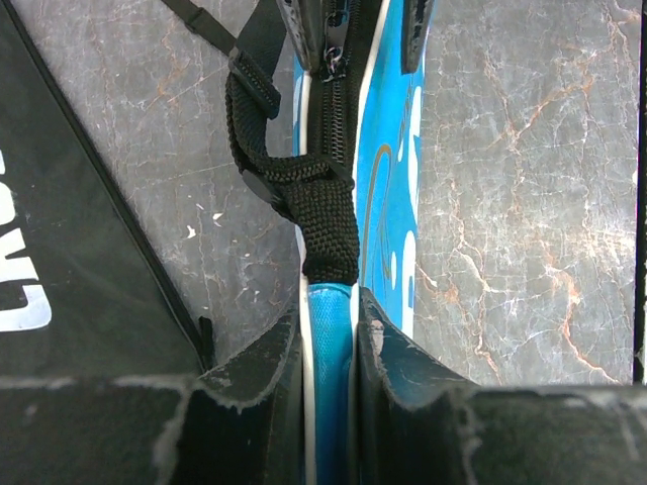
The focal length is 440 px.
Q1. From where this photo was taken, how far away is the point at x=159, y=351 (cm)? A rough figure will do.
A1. 33 cm.

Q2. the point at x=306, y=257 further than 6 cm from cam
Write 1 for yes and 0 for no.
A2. 1

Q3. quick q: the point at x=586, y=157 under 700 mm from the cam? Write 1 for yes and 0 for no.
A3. 1

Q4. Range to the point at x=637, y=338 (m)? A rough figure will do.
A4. 0.31 m.

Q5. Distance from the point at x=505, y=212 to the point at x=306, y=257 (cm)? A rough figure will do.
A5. 28 cm.

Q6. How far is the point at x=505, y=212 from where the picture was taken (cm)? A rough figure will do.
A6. 34 cm.

